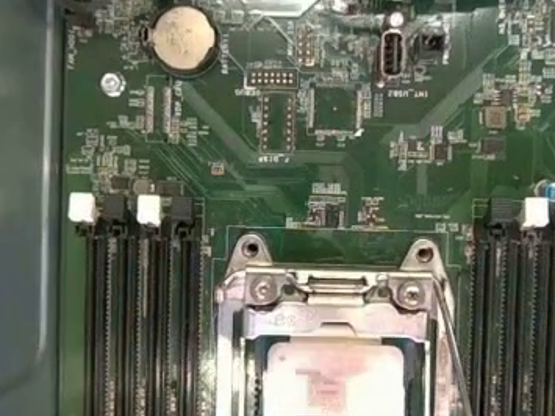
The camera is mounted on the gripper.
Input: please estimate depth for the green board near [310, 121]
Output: 20.0cm
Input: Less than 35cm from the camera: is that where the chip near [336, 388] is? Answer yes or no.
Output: yes
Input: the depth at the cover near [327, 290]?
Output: 19.5cm
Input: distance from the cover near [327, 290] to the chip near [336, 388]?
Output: 3.1cm
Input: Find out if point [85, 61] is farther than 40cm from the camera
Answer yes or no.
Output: no
